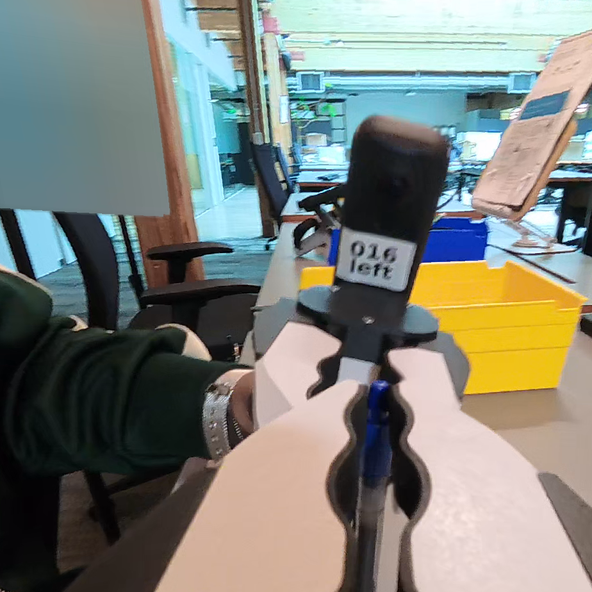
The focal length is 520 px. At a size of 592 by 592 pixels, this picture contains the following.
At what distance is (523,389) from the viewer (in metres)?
0.528

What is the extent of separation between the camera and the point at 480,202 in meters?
1.385

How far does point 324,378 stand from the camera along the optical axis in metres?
0.212

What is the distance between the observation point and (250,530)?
0.256 feet

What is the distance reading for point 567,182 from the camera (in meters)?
4.051

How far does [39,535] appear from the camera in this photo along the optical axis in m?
0.384

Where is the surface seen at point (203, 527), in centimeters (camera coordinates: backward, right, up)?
(-8.0, -1.5, -3.8)

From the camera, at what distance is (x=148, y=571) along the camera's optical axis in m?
0.072

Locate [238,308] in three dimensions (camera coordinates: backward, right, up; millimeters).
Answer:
(-1280, -127, -47)

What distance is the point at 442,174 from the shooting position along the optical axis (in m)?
0.247

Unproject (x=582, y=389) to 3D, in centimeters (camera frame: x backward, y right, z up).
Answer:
(-52.2, 31.7, -10.2)

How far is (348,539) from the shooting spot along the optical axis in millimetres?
74
